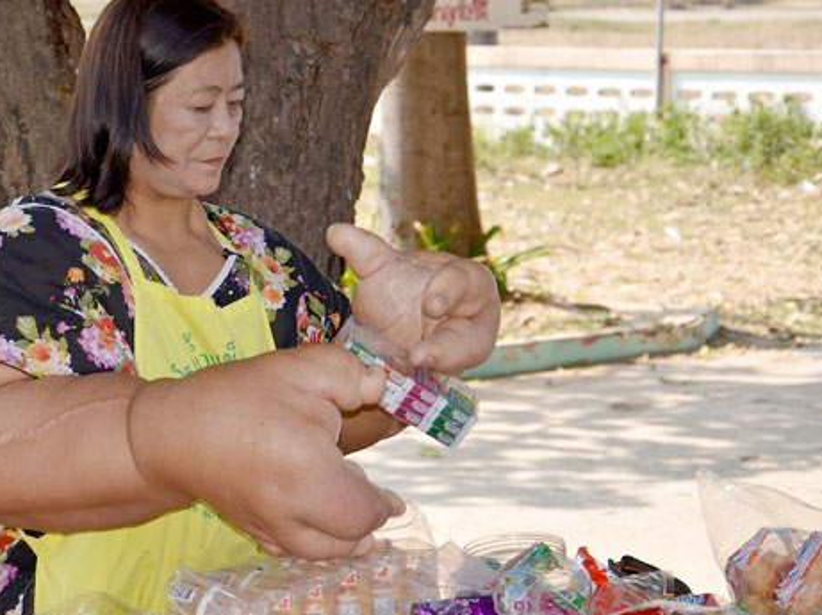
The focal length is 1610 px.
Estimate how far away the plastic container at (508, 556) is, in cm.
265.0
